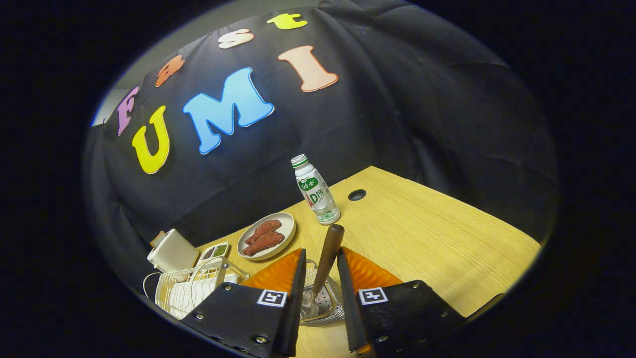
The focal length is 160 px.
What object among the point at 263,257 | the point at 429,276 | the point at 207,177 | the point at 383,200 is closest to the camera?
the point at 429,276

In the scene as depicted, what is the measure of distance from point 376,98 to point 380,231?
616mm

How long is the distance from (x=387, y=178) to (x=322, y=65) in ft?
1.923

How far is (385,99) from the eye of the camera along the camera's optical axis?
0.582 metres

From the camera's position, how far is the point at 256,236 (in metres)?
0.447

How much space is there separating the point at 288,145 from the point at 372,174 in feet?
1.091

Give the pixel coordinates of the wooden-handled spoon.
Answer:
[325, 263]

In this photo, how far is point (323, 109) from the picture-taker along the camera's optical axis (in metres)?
0.571

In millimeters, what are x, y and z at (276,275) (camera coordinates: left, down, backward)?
(31, 71, -92)

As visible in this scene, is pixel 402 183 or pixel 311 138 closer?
pixel 402 183

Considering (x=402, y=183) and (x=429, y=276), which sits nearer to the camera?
(x=429, y=276)

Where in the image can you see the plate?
[268, 236]

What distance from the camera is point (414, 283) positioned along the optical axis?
65 millimetres

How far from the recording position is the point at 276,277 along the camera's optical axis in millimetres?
90

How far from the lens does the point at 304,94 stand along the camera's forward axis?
1.779ft

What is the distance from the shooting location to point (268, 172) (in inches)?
24.11

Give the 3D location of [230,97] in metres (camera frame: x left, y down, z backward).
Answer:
(0.376, -0.412, -0.495)

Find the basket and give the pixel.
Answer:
(328,311)

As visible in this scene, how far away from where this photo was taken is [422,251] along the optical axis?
0.210 metres

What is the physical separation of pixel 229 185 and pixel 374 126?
2.181ft
